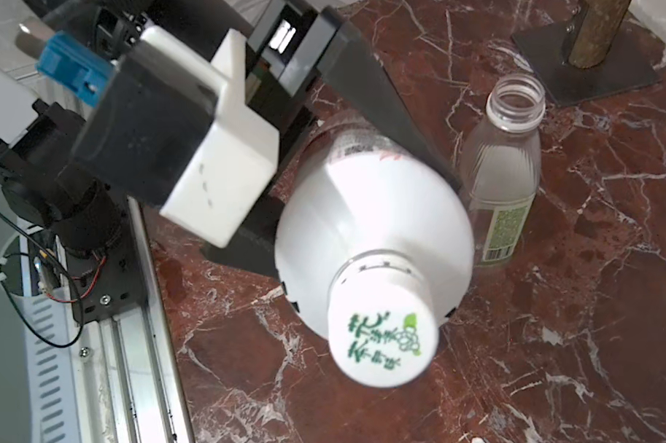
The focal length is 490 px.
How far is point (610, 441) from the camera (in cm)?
42.2
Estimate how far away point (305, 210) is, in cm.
16.8
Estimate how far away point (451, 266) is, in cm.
17.3
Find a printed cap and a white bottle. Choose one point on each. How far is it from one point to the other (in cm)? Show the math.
Printed cap: at (381, 339), depth ~ 13.0 cm
White bottle: at (371, 216), depth ~ 16.0 cm
Gap in the image plane ~ 3.4 cm
Depth gap = 16.0 - 13.0 = 3.0 cm
Straight-line distance = sqrt(gap in the image plane**2 + depth gap**2) = sqrt(3.4**2 + 3.0**2) = 4.5 cm
